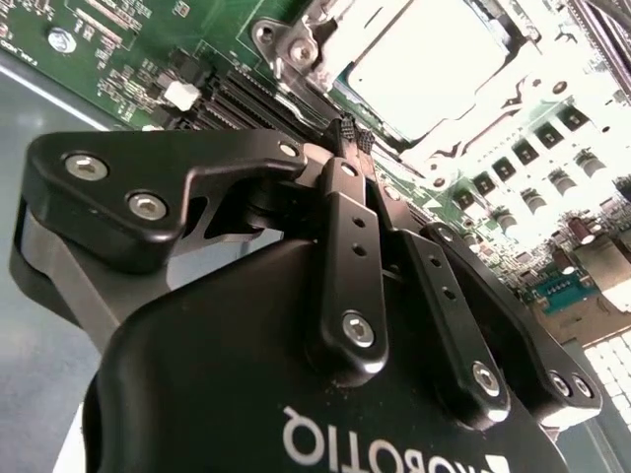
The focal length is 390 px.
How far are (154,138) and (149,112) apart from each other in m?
0.068

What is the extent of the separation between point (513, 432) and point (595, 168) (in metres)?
0.132

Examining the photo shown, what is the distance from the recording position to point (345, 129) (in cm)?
14.2

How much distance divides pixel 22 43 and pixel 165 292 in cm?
11.8

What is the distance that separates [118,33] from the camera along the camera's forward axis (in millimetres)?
130

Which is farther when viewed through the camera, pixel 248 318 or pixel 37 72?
pixel 37 72

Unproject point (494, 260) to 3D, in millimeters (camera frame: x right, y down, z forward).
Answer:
(97, 14, 208)

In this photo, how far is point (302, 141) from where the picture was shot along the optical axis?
0.156m

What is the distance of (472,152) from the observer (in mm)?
161

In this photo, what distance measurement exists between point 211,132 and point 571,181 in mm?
153

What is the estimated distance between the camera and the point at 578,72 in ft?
0.459

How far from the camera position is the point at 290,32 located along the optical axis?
0.127 meters

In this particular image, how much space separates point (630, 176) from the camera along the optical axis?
6.80 inches

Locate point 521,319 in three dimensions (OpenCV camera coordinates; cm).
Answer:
(5.6, 2.3, 10.6)

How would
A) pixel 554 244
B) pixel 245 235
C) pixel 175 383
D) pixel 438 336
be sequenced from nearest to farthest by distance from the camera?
1. pixel 175 383
2. pixel 438 336
3. pixel 245 235
4. pixel 554 244

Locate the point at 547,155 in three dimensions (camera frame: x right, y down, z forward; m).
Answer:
(0.097, -0.033, 0.161)

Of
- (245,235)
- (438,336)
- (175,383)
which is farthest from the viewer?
(245,235)

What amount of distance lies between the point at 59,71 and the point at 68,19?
0.065 feet

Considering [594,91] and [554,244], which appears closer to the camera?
[594,91]

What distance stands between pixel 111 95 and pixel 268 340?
4.86 inches

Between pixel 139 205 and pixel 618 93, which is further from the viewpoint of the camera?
pixel 618 93

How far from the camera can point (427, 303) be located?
0.089 metres

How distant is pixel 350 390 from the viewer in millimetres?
68
